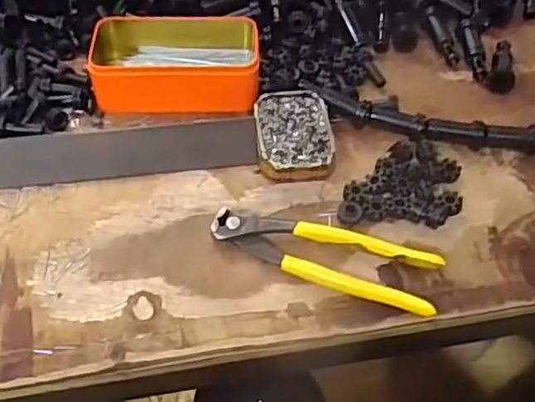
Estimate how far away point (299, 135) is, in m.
0.51
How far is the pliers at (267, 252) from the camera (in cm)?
45.1
